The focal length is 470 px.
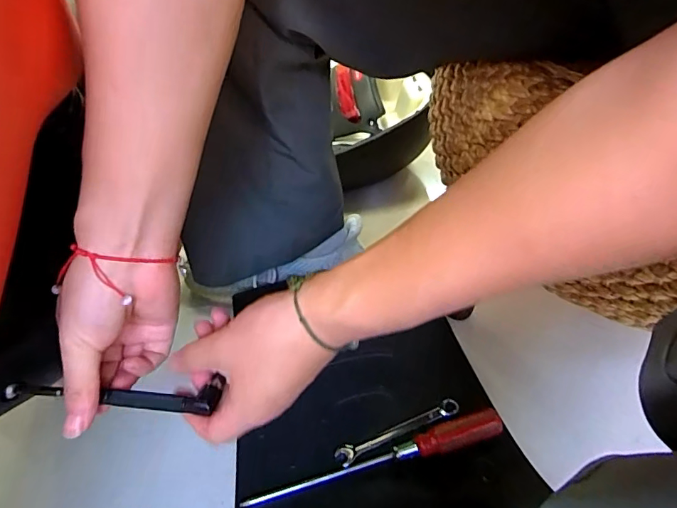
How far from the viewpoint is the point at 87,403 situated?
302 millimetres

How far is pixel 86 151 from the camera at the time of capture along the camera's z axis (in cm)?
27.5

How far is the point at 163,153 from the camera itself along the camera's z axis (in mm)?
271

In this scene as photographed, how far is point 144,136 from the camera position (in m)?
0.263

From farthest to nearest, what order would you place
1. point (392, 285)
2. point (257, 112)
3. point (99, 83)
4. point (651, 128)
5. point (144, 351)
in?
point (257, 112) → point (144, 351) → point (99, 83) → point (392, 285) → point (651, 128)

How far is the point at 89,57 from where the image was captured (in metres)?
0.250

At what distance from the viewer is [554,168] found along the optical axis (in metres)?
0.176

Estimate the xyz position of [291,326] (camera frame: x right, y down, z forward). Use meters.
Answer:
(-0.025, 0.039, 0.254)

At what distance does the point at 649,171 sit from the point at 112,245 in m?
0.270

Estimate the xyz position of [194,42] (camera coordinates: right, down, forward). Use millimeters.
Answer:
(-76, -111, 250)

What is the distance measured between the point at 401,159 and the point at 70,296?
1.945ft

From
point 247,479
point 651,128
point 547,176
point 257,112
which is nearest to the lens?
point 651,128

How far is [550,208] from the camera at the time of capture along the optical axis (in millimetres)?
174

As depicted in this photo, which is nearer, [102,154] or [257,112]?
[102,154]

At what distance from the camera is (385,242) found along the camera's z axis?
239mm

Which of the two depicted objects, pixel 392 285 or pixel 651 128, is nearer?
pixel 651 128

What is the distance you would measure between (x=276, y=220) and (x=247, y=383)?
24.7 cm

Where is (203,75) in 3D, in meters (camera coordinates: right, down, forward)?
(-0.074, -0.099, 0.264)

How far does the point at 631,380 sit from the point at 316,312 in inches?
14.71

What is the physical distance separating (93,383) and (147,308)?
0.184 feet

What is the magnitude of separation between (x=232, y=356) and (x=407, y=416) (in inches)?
11.03

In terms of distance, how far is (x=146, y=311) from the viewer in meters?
0.318
